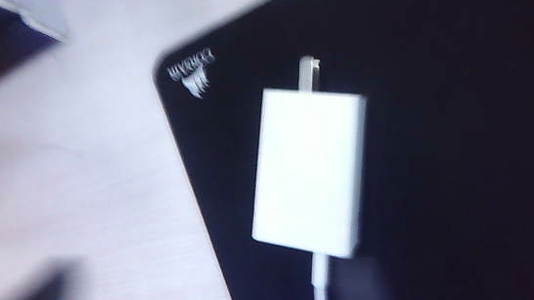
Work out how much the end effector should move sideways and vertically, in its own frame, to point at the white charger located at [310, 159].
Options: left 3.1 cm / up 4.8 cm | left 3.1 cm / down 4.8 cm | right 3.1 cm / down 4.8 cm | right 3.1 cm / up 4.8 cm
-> right 3.1 cm / down 4.8 cm
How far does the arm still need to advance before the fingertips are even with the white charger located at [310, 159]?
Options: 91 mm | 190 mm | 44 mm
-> 91 mm
